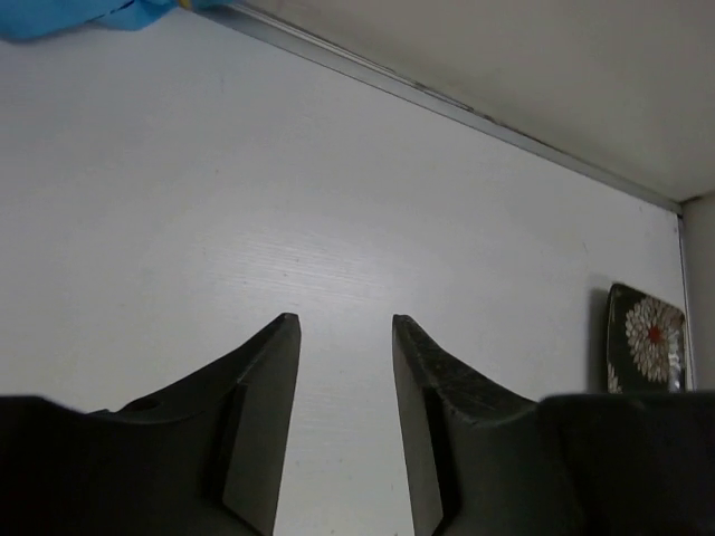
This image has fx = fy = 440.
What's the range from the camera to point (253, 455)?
86 mm from the camera.

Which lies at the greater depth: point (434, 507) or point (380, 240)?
That's point (380, 240).

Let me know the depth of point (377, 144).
Depth: 508 mm.

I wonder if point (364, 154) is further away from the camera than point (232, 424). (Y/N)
Y

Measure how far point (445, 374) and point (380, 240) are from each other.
My estimate is 399 mm.

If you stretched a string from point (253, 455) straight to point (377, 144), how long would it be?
Around 463 mm, point to point.

